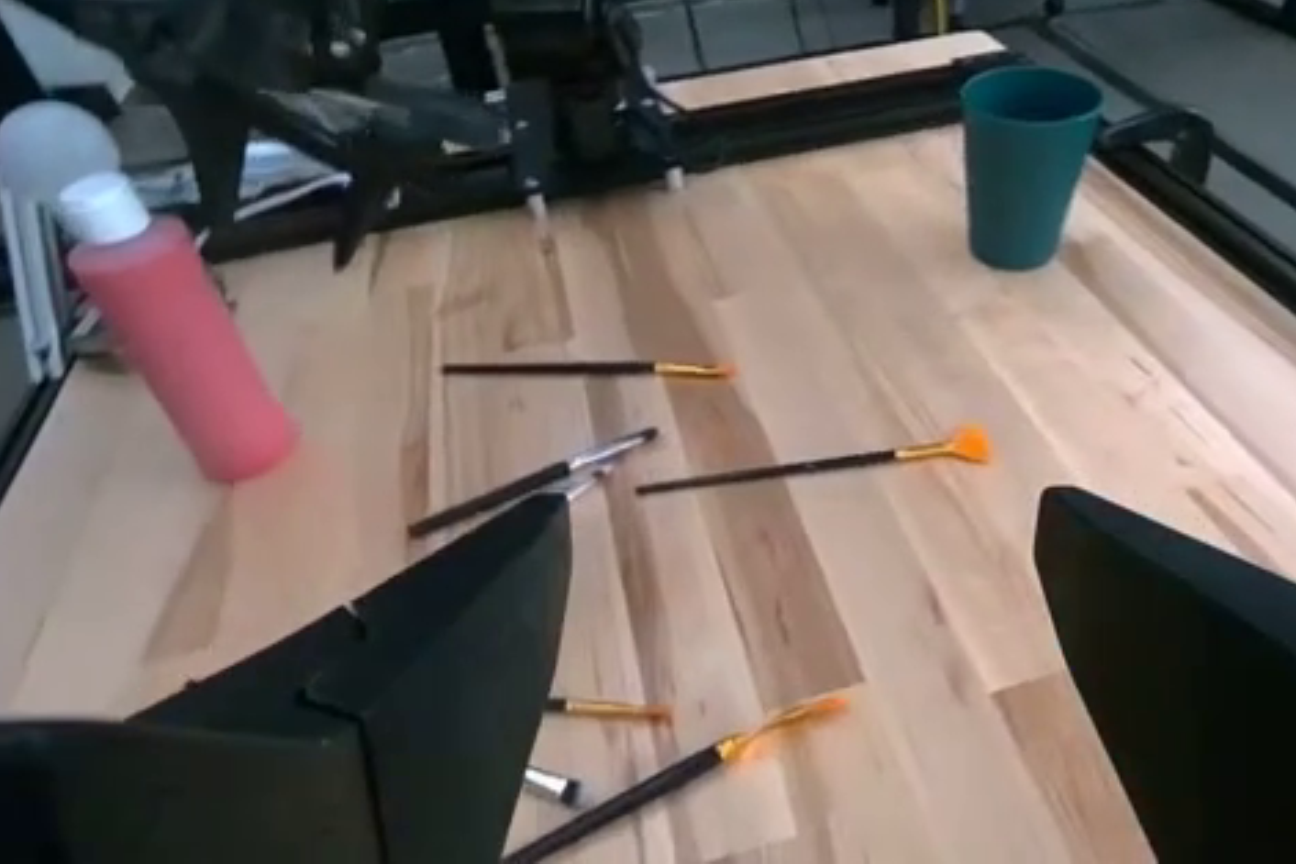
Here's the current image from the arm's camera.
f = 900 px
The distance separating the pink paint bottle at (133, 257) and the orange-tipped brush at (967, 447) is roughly 0.40 metres.
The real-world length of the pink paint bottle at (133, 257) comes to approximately 0.17 metres.
